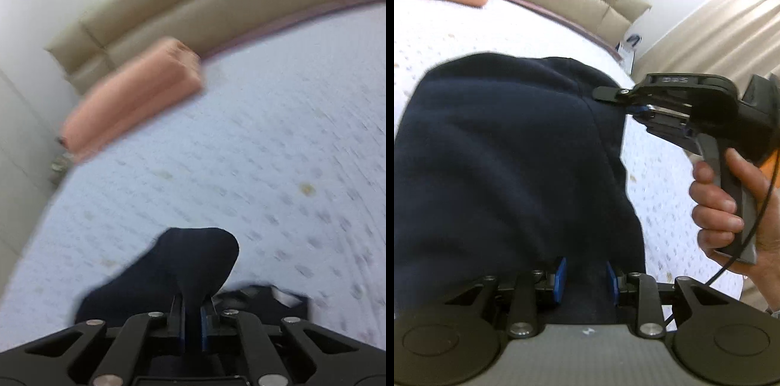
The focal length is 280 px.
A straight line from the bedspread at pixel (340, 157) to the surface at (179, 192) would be 27.9 centimeters long.
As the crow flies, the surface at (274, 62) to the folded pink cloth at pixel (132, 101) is 52.7 centimeters.
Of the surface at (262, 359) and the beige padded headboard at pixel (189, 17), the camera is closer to the surface at (262, 359).
